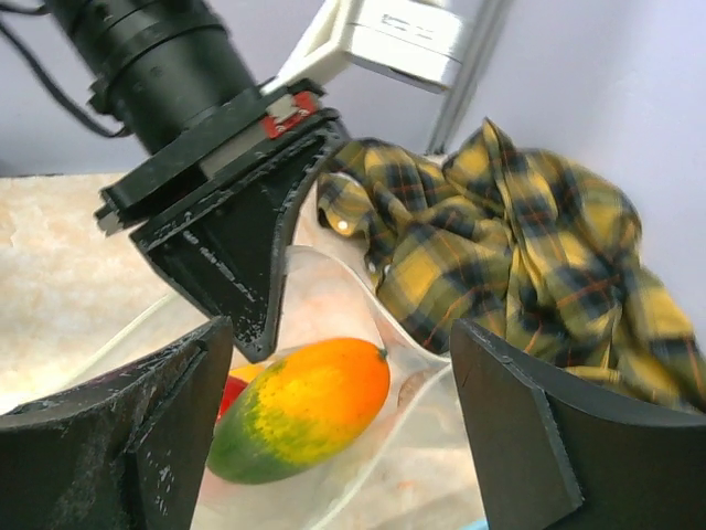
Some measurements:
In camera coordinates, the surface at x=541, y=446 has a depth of 8.1 cm.
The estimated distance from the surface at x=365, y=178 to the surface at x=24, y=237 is 43.2 cm.
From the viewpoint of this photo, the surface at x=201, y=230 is 18.9 cm away.
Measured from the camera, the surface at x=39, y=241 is 47.8 cm away.
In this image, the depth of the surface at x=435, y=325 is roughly 49.3 cm.
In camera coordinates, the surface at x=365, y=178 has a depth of 64.4 cm.
